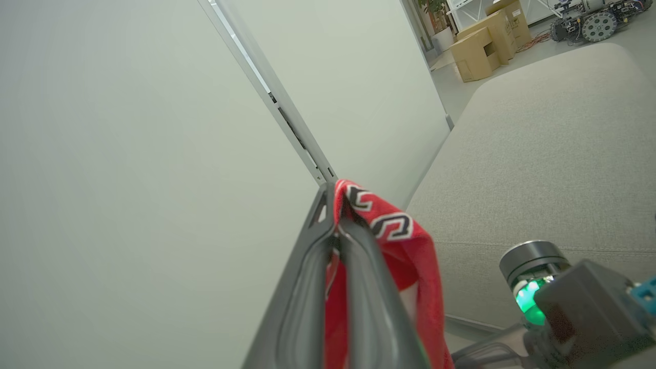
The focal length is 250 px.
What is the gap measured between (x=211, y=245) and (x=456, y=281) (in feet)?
1.780

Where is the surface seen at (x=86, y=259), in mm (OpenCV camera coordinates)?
(-428, 147, 418)

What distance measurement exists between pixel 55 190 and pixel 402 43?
51.01 inches

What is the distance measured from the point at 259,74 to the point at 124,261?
53.8 centimetres

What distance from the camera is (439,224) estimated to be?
1.823ft

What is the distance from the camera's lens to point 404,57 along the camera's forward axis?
3.832ft

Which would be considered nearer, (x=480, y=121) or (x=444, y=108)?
(x=480, y=121)

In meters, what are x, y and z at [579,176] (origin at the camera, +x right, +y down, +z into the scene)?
(0.460, 0.000, 0.437)

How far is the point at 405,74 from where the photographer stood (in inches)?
45.55

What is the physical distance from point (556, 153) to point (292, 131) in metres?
0.645

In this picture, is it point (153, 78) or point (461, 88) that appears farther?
point (461, 88)

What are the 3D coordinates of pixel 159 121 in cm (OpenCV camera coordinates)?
(-35.3, -11.4, 51.1)

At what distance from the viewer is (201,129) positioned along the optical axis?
1.874 ft

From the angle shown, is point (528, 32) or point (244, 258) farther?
point (528, 32)

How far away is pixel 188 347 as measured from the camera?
50.9 centimetres

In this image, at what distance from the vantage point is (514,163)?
555mm

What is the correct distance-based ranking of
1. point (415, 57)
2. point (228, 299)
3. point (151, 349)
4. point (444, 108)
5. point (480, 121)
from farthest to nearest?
1. point (444, 108)
2. point (415, 57)
3. point (480, 121)
4. point (228, 299)
5. point (151, 349)

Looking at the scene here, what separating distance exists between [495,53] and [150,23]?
2.751 m

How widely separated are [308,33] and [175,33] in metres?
0.406

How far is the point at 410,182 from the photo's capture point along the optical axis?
3.668ft

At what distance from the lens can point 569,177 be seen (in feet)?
1.465

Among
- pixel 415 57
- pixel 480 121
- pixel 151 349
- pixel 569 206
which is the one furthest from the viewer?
pixel 415 57

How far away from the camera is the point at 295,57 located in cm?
76.4
